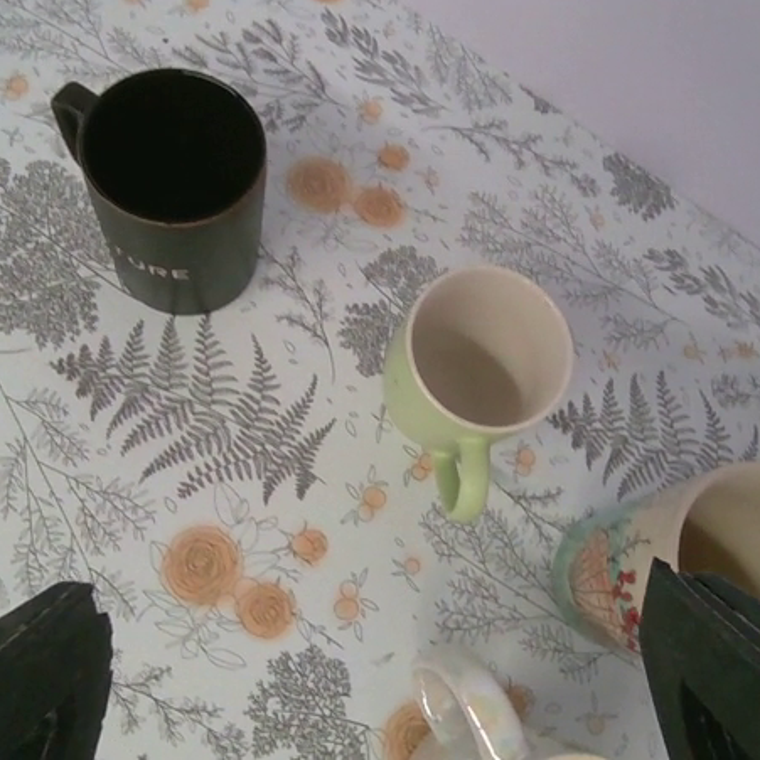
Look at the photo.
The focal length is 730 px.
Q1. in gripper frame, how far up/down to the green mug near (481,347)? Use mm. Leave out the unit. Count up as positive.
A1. -92

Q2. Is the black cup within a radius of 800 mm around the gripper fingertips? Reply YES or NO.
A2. YES.

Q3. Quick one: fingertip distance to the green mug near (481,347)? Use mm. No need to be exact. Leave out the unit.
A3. 310

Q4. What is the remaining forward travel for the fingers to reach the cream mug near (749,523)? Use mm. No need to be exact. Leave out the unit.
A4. 204

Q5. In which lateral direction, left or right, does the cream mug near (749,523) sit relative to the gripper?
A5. right

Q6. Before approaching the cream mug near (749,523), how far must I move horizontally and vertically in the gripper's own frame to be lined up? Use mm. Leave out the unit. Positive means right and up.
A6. [166, -140]

